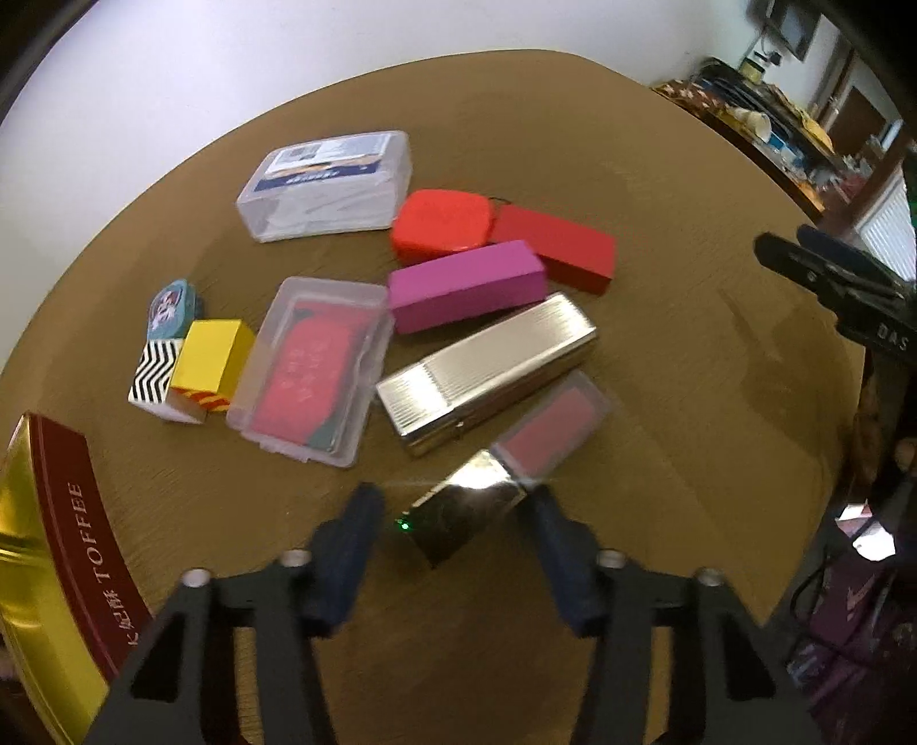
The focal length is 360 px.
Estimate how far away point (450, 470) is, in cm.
13.4
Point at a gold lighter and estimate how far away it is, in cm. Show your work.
Location: (473, 379)
Edges: (473, 334), (508, 404)
Size in the image = sqrt((508 - 473)^2 + (404 - 334)^2) = 78 px
True size ≈ 2.9 cm
Depth = focal length * true size / size in the image = 360 * 2.9 / 78 = 13.4 cm
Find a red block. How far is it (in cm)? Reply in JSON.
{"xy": [577, 254], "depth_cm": 15.1}
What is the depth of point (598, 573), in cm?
7.3
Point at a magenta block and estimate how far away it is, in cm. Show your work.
Location: (482, 280)
Edges: (389, 303), (543, 266)
Size in the image = sqrt((543 - 389)^2 + (303 - 266)^2) = 158 px
True size ≈ 6.1 cm
Depth = focal length * true size / size in the image = 360 * 6.1 / 158 = 13.9 cm
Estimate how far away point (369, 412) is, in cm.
14.1
